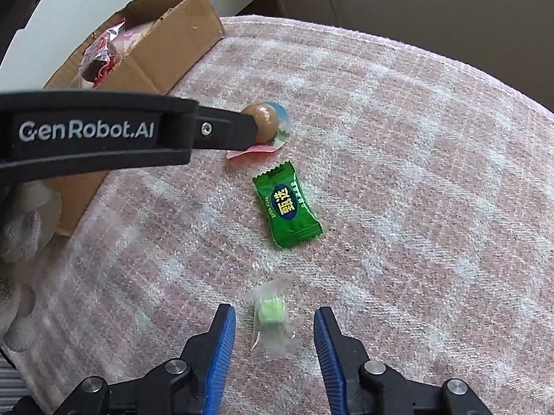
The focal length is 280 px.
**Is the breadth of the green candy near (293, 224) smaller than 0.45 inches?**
Nope

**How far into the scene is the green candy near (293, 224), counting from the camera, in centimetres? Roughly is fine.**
Roughly 15 centimetres

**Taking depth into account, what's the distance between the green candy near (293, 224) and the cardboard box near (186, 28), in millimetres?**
Roughly 198 millimetres

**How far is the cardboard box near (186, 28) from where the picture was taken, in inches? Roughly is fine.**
Roughly 7 inches

